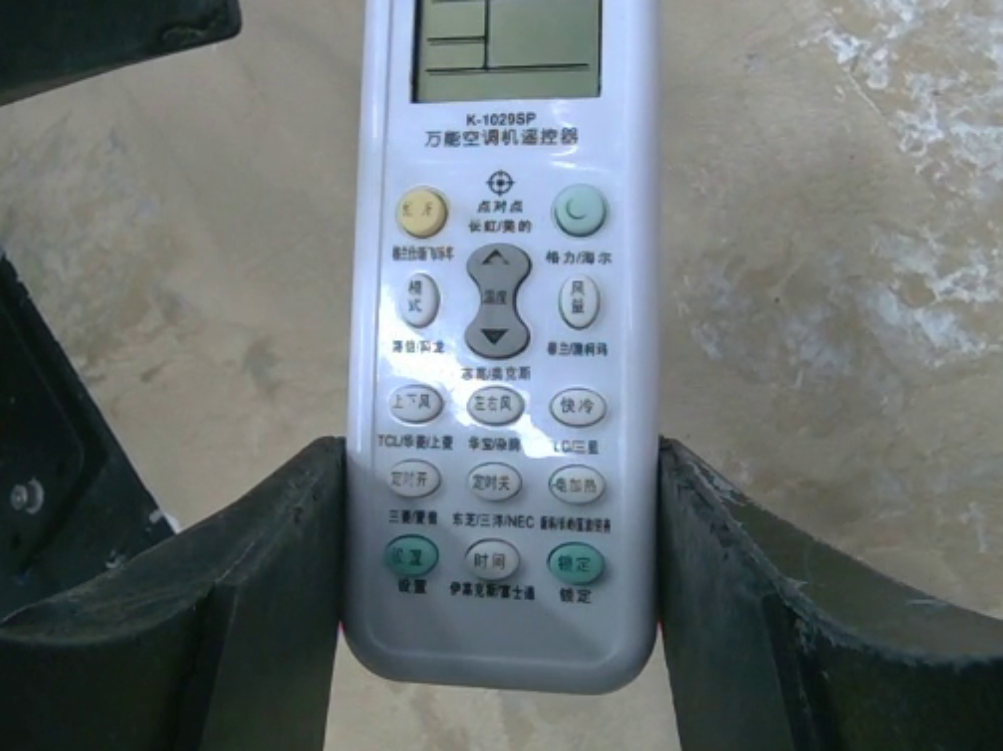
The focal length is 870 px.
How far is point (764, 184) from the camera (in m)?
0.22
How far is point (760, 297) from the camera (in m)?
0.21
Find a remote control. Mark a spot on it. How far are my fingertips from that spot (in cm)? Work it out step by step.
Where the fingertips would meet: at (503, 462), depth ≈ 14.8 cm
Remote control: at (501, 421), depth ≈ 13.0 cm
Ahead = object depth - fingertip depth = 13.0 - 14.8 = -1.8 cm
Right of the fingertips ≈ 0.0 cm
Down from the fingertips ≈ -0.9 cm
Straight-line distance = sqrt(ahead^2 + right^2 + down^2) = sqrt((-1.8)^2 + 0.0^2 + (-0.9)^2) = 2.0 cm
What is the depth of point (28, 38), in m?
0.17
